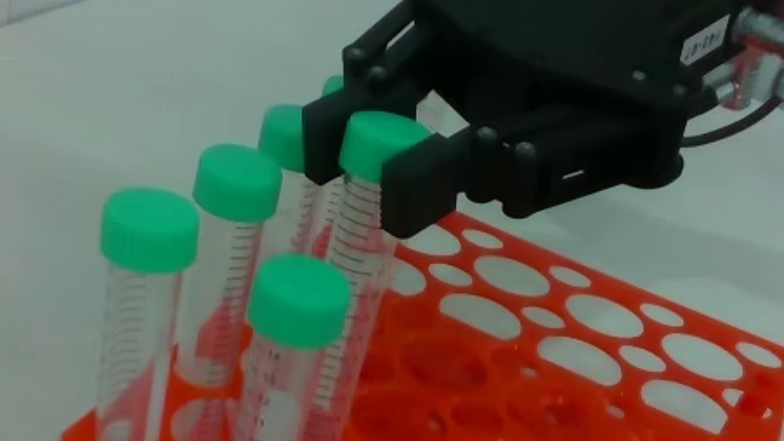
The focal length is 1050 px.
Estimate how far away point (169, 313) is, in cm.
24.0
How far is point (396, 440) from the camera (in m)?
0.292
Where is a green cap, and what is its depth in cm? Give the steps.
Location: (150, 226)
Endpoints: (103, 227), (197, 234)
Size in the image = sqrt((197 - 103)^2 + (234 - 227)^2) = 94 px
Physical size ≈ 1.9 cm
Depth = focal length * physical size / size in the image = 1050 * 1.9 / 94 = 21.2 cm
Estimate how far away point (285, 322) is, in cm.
21.7
